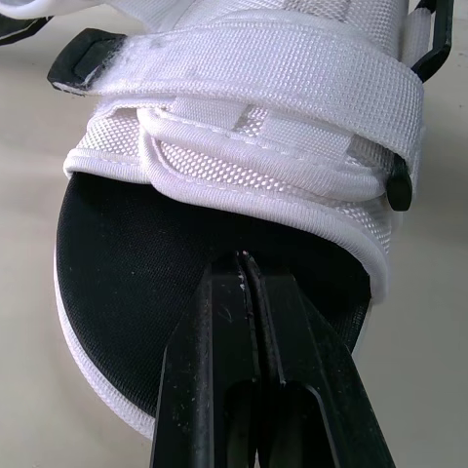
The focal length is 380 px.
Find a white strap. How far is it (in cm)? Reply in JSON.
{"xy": [350, 87], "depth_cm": 8.1}
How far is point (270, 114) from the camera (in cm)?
8.2
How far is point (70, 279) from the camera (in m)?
0.101
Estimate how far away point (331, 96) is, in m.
0.079
